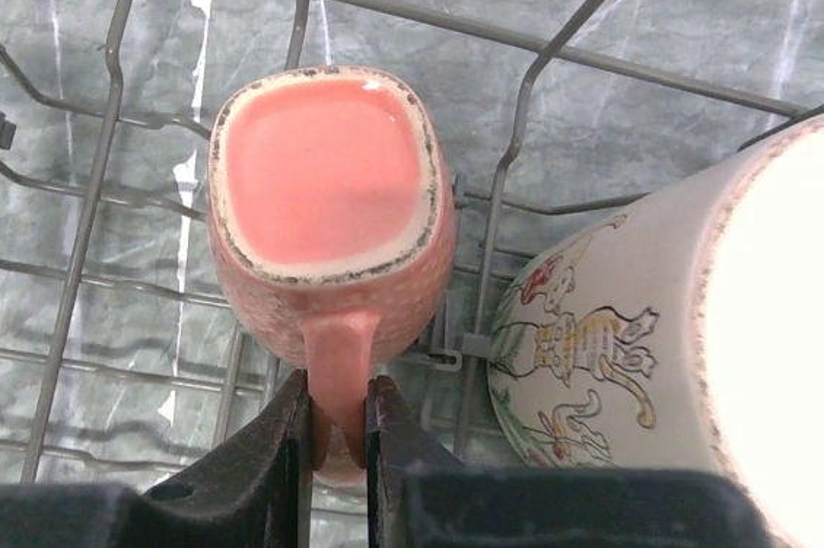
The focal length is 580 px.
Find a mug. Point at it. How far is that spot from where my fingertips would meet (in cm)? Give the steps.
Where the fingertips would meet: pixel (356, 381), depth: about 14.9 cm
Mug: pixel (333, 207), depth: about 10.8 cm
Ahead = object depth - fingertip depth = 10.8 - 14.9 = -4.1 cm
Right of the fingertips: about -0.4 cm
Down from the fingertips: about -3.7 cm
Total distance = sqrt(ahead^2 + right^2 + down^2) = sqrt((-4.1)^2 + (-0.4)^2 + (-3.7)^2) = 5.5 cm
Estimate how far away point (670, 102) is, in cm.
24.3
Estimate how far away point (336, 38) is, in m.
0.22
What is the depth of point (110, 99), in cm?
20.5
